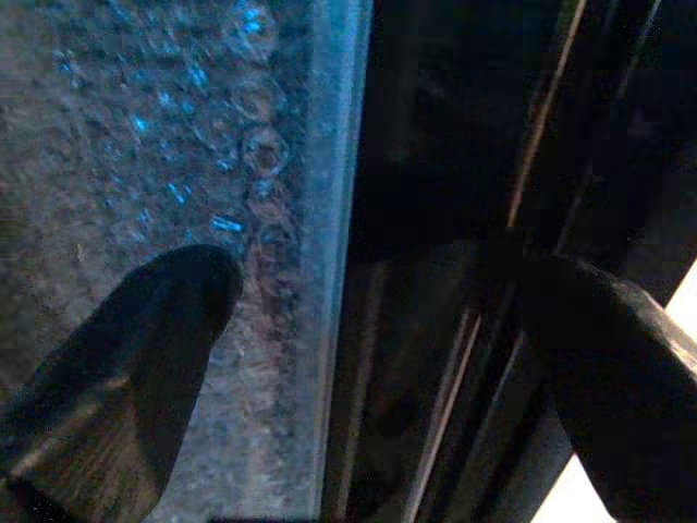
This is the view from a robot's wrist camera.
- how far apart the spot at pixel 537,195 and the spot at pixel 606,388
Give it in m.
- Around 0.041 m
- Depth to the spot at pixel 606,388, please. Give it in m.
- Around 0.071 m
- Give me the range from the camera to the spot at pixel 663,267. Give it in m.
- Around 0.086 m
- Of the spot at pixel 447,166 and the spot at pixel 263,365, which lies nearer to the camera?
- The spot at pixel 447,166
